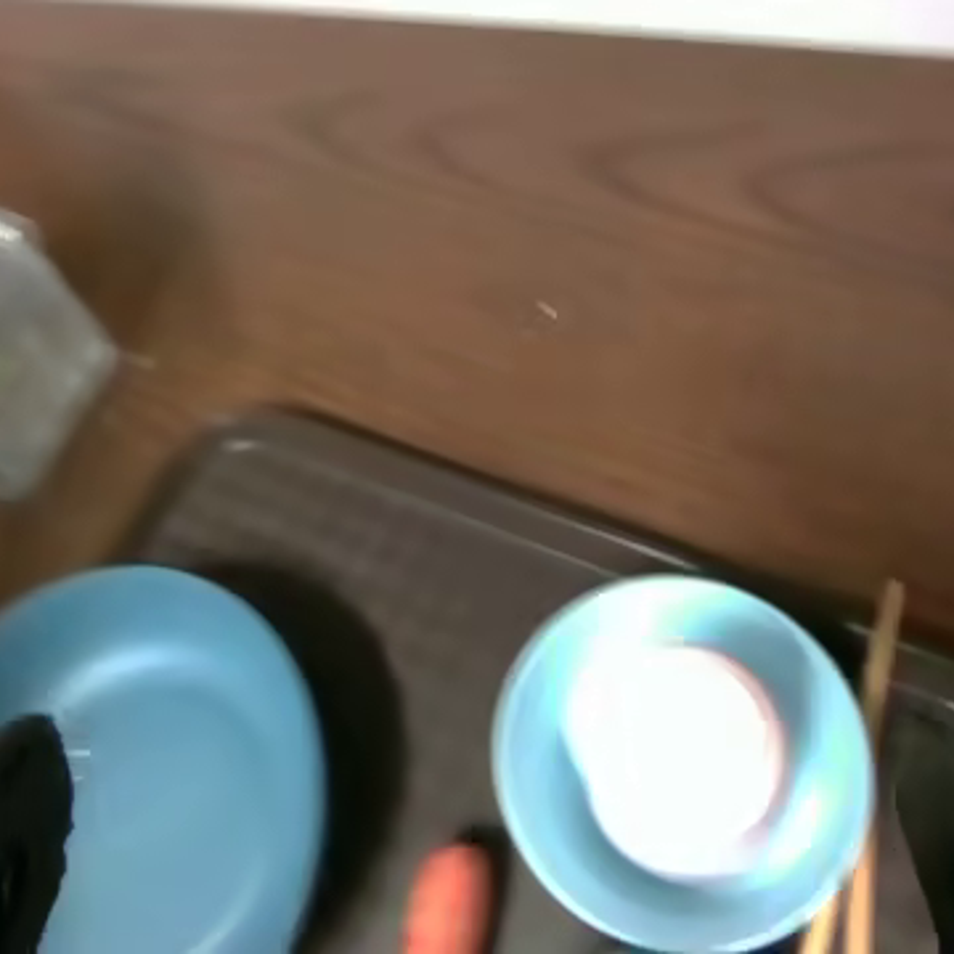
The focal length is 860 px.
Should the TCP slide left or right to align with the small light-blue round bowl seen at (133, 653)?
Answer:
left
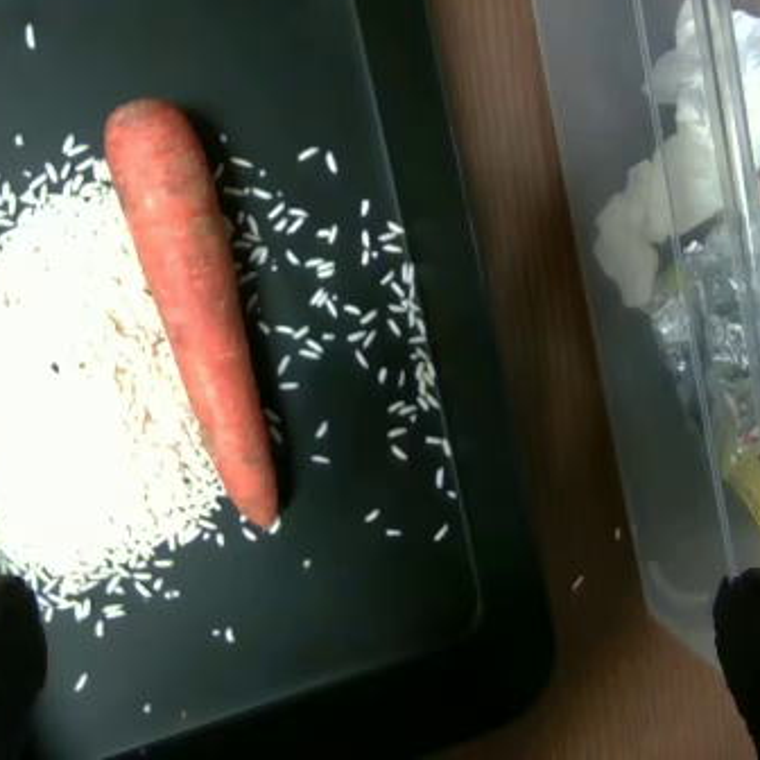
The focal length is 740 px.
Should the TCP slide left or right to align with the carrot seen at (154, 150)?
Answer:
left
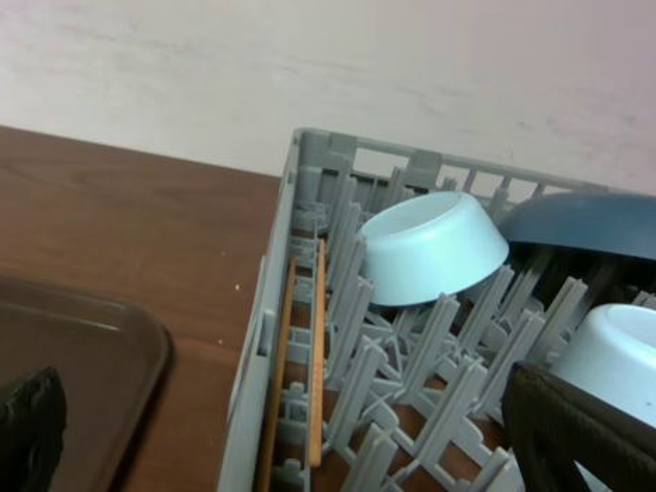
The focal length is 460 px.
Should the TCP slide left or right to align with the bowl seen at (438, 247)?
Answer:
right
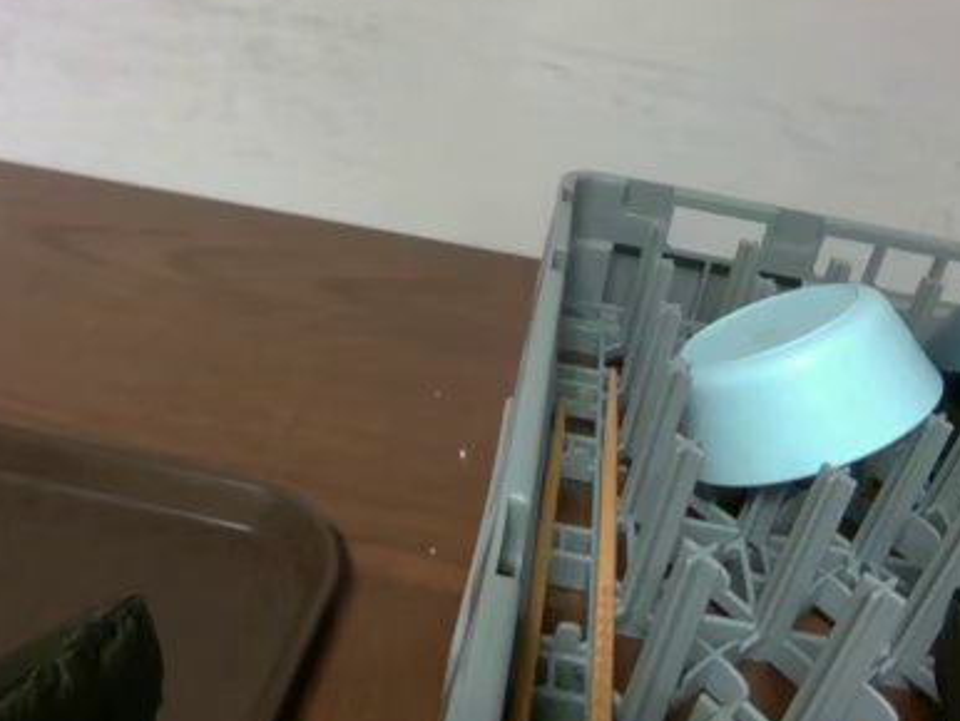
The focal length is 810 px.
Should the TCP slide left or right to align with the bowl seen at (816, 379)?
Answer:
right
